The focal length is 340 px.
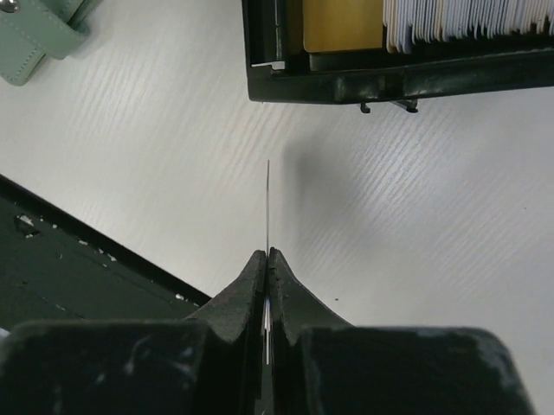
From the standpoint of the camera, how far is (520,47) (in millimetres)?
121

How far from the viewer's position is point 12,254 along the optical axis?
9.84 inches

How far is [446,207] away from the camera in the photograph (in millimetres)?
191

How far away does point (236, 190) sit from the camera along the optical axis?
0.21m

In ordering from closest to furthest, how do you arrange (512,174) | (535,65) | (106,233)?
(535,65) < (512,174) < (106,233)

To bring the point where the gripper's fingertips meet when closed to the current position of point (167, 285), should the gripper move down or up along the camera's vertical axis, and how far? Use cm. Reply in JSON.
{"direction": "down", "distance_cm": 3.3}

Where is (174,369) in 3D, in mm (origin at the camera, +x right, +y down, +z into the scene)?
(-9, 15, 31)

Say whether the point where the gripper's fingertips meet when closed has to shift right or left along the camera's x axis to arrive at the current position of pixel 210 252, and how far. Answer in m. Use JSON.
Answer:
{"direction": "left", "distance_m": 0.040}

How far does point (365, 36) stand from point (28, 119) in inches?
8.13

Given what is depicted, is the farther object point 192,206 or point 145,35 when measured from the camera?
point 192,206

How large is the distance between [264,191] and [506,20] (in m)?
0.14

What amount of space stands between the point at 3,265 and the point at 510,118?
35.0cm

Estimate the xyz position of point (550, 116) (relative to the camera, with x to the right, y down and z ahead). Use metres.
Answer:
(0.136, -0.047, 0.167)

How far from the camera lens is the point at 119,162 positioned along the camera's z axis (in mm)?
212

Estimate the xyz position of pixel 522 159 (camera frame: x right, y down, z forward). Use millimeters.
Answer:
(129, -27, 176)

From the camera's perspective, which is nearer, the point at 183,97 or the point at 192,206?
the point at 183,97

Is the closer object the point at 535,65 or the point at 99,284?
the point at 535,65

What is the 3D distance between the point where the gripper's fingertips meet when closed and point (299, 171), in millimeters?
66

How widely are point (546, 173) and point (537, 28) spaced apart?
0.09 meters

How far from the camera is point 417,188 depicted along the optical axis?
19.0 centimetres

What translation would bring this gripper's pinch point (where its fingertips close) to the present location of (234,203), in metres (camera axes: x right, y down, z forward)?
(-0.023, -0.024, 0.062)

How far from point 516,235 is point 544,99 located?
74 millimetres

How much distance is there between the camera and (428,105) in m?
0.17

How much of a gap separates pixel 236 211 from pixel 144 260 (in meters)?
0.08

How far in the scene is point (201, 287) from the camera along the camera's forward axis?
238mm

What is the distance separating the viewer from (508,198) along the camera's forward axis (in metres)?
0.18

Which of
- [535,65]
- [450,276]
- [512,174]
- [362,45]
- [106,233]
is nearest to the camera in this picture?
[535,65]
